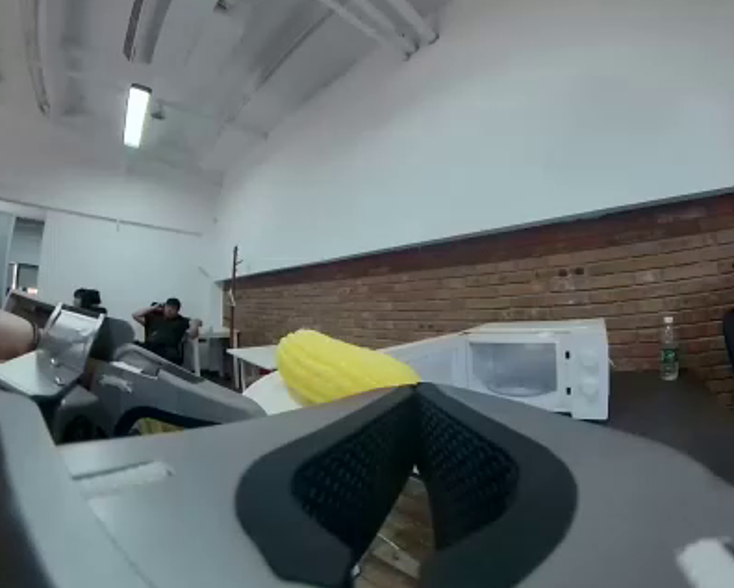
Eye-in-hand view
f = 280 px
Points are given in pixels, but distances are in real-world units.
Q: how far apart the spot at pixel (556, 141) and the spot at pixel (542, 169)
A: 0.14 meters.
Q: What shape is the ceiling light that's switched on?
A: It is a long, narrow rectangle.
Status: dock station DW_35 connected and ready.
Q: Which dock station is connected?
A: The connected dock station is DW_35.
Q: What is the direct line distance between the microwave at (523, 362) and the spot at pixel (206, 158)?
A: 4.50 meters.
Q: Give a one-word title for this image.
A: Robotics
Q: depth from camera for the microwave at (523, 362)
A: 0.76 meters.
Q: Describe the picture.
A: A robot gripper is in front of a yellow corn cob, with an open white microwave, a bottle, a brick wall and people seated in the background.
